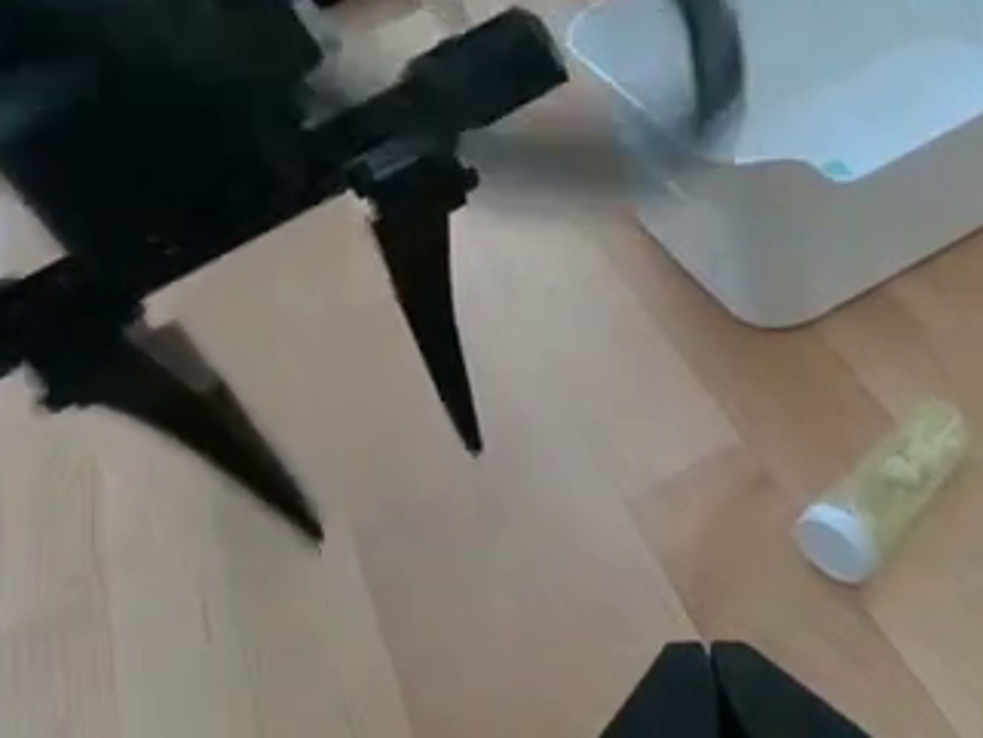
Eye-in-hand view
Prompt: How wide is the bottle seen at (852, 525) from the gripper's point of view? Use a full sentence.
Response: The physical width of the bottle seen at (852, 525) comes out to 2.2 cm.

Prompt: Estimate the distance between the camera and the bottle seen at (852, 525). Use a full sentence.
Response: The depth at the bottle seen at (852, 525) is 29.2 cm.

